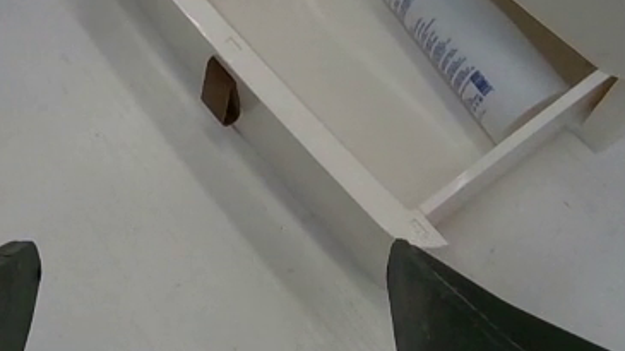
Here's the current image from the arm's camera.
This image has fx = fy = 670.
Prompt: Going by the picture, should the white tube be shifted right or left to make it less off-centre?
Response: Left.

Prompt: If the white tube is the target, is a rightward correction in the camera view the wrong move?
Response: No.

